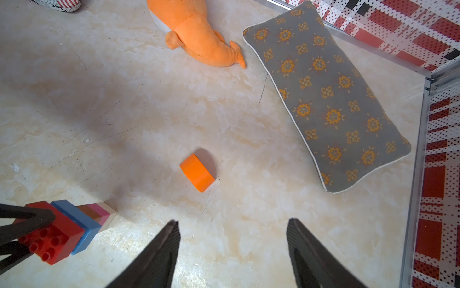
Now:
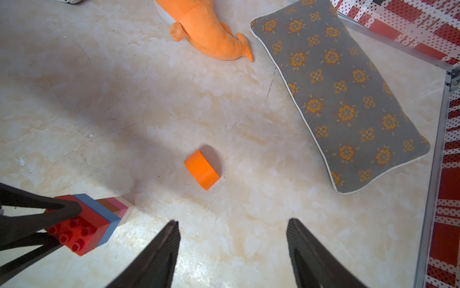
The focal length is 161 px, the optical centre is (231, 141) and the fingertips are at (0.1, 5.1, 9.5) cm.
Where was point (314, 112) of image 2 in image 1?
[304, 115]
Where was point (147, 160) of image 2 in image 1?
[143, 164]
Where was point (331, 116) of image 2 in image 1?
[319, 120]
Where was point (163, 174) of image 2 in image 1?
[159, 177]
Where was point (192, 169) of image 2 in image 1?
[188, 172]
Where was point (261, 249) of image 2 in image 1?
[256, 248]
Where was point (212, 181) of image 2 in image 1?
[207, 183]
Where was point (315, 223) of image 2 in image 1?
[307, 222]
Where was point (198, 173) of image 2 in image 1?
[193, 176]
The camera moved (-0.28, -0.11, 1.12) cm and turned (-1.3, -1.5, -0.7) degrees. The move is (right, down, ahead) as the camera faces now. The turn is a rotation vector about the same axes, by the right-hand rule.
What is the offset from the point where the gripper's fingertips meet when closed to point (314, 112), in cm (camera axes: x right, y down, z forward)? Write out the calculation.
In image 1: (304, 115)
Lens distortion: small
Without the rotation = (304, 115) rotated by (1.3, 1.5, 0.7) degrees = (310, 112)
Disparity in x = 310 - 314 = -4 px, too small to triangulate
Depth by eye ≈ 29.2 cm
Right of the camera ≈ 15.0 cm
Down from the camera ≈ -5.0 cm
From the fingertips = (right, down, depth) - fingertips = (15.0, -5.0, 29.2) - (0.1, 5.1, 9.5) = (14.9, -10.1, 19.7) cm
Between the fingers? no
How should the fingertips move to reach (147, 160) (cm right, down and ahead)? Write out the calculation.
In image 1: (143, 164)
Lens distortion: small
Without the rotation = (143, 164) rotated by (1.3, 1.5, 0.7) degrees = (148, 159)
Disparity in x = 148 - 147 = 1 px, too small to triangulate
Depth by eye ≈ 29.4 cm
Right of the camera ≈ -15.3 cm
Down from the camera ≈ 3.3 cm
From the fingertips = (right, down, depth) - fingertips = (-15.3, 3.3, 29.4) - (0.1, 5.1, 9.5) = (-15.4, -1.8, 19.9) cm
Between the fingers? no
